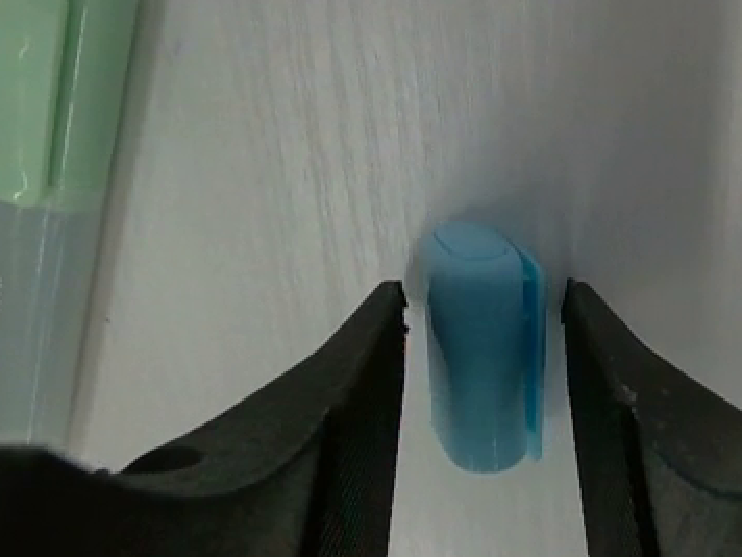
In 'from the camera, the small pale green cap seen at (x=61, y=5) is on the ___ of the light blue pen cap seen at (x=486, y=286)', which option is correct, left or right?
Left.
Sweeping the gripper from the image's left edge toward its right edge, which object does it meet first, the small pale green cap seen at (x=61, y=5) or the light blue pen cap seen at (x=486, y=286)?
The small pale green cap.
Sweeping your gaze down the frame from its upper edge, which would you notice first, the light blue pen cap seen at (x=486, y=286) or the small pale green cap seen at (x=61, y=5)?
The small pale green cap.
